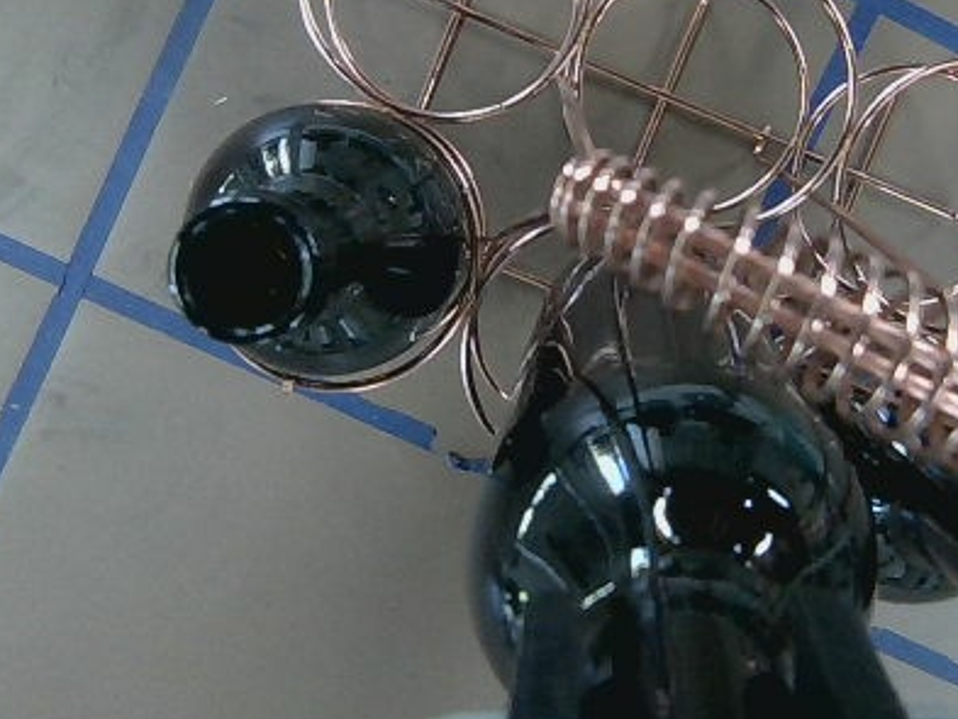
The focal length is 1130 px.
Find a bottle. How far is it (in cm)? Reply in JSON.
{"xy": [322, 252], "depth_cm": 20.1}
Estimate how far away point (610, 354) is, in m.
0.230
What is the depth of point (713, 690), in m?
0.139
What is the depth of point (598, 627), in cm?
16.3
